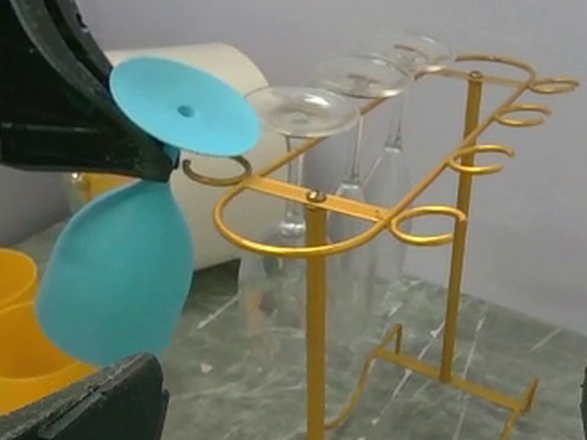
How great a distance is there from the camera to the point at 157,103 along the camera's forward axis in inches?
14.20

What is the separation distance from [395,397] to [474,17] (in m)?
0.385

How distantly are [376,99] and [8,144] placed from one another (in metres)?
0.223

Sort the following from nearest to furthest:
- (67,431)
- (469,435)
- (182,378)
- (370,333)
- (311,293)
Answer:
(67,431) < (311,293) < (469,435) < (182,378) < (370,333)

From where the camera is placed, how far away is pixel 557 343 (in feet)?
2.488

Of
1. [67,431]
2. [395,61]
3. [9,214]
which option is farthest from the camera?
[9,214]

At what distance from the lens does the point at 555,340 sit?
2.509ft

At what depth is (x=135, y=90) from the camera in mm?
357

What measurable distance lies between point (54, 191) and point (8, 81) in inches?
26.45

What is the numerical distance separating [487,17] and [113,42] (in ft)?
1.645

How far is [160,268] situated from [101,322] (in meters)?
0.045

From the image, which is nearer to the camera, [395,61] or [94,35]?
[395,61]

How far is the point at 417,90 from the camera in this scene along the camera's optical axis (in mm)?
764

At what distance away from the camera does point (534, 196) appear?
2.443 feet

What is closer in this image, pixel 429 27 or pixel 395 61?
pixel 395 61

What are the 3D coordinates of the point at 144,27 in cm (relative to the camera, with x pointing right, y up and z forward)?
(-18.0, 23.5, 93.3)

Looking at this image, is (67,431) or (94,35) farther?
(94,35)

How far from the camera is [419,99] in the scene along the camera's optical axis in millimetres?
768

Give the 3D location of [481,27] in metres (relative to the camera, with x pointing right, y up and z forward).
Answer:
(0.187, 0.190, 0.699)

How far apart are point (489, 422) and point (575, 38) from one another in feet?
1.237

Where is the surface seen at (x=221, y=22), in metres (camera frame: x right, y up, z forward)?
(-0.080, 0.228, 0.866)

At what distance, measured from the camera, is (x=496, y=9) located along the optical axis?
684mm

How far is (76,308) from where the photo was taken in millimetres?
406
